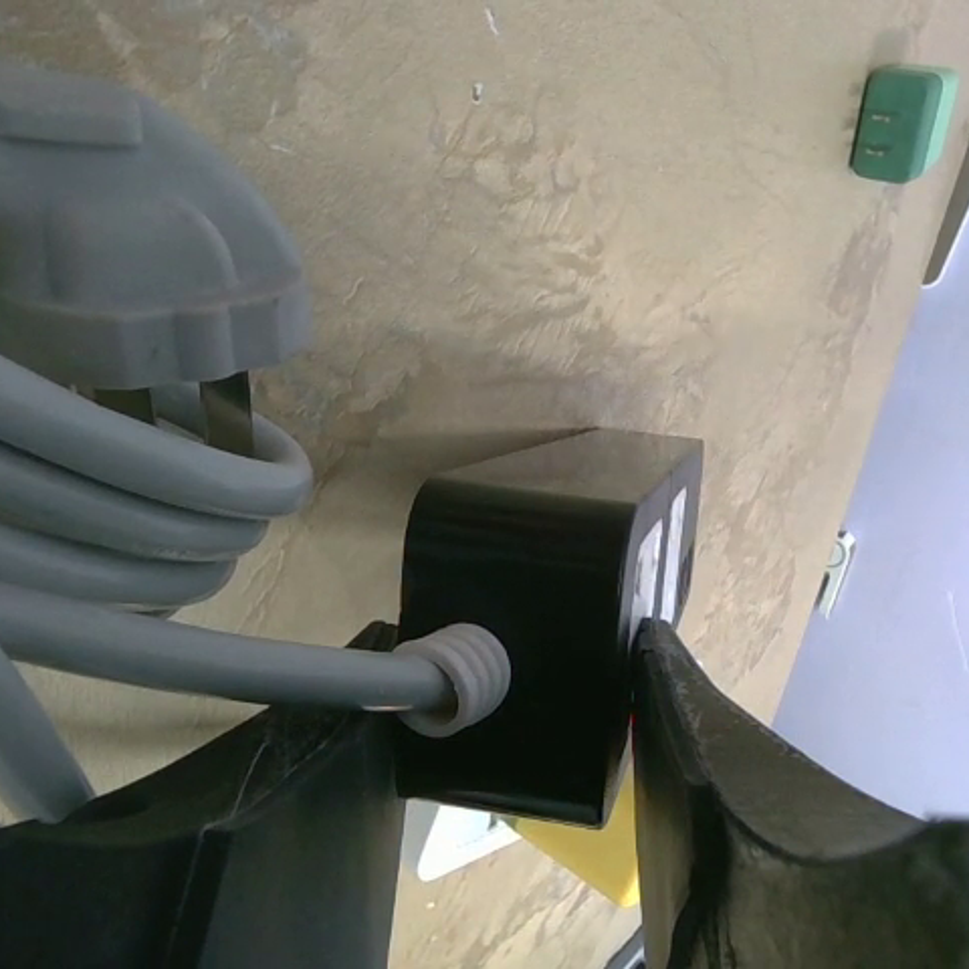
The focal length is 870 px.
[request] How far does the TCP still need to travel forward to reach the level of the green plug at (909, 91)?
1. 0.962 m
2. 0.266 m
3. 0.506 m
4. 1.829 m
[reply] 2.
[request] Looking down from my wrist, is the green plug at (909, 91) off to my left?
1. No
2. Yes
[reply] 1.
